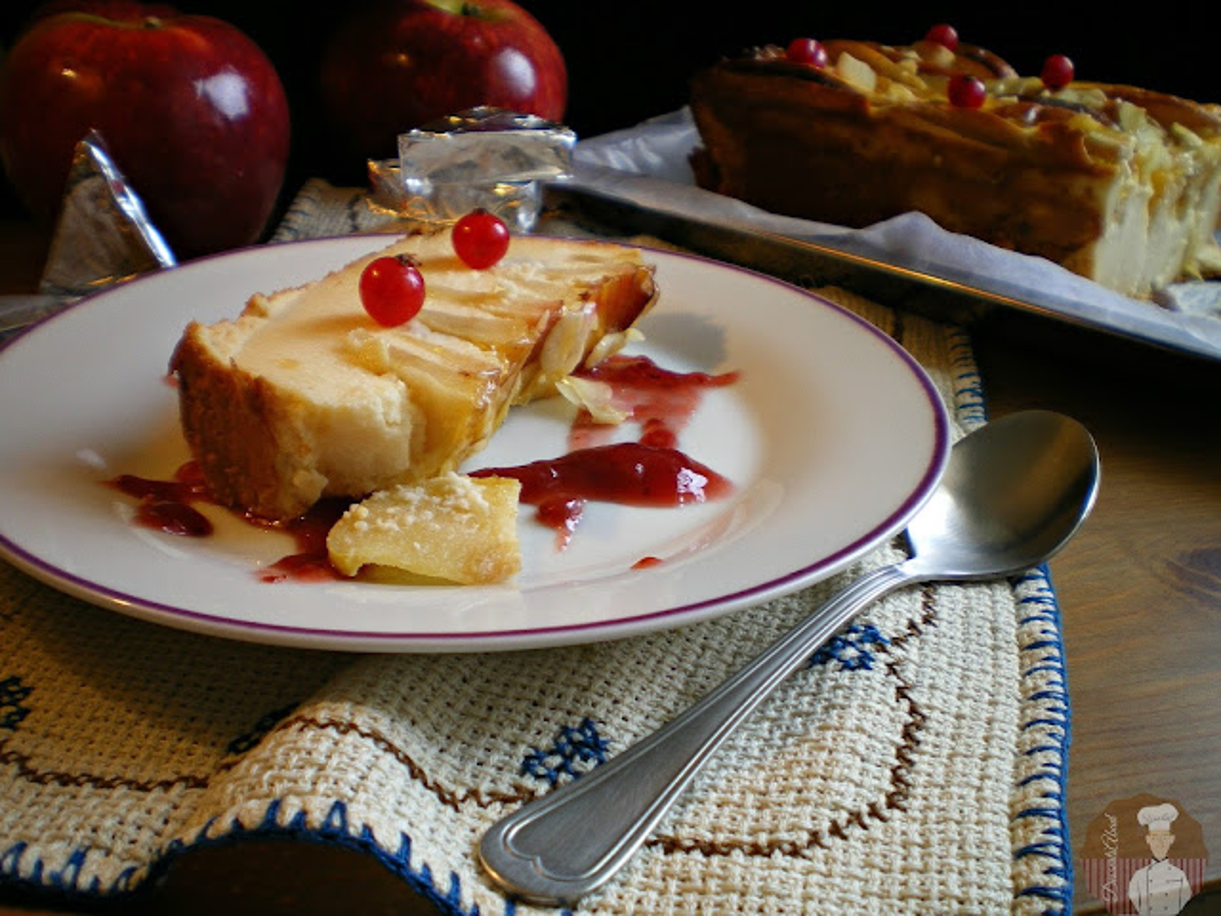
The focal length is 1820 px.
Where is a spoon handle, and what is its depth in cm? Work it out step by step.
Location: (651, 770)
Endpoints: (506, 892), (910, 567)
Apparent size = sqrt((910 - 506)^2 + (892 - 567)^2) = 518 px
Real size: about 10.1 cm
Distance = focal length * real size / apparent size = 1820 * 10.1 / 518 = 35.5 cm
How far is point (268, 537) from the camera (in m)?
0.423
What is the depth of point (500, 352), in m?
0.468
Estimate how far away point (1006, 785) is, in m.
0.369
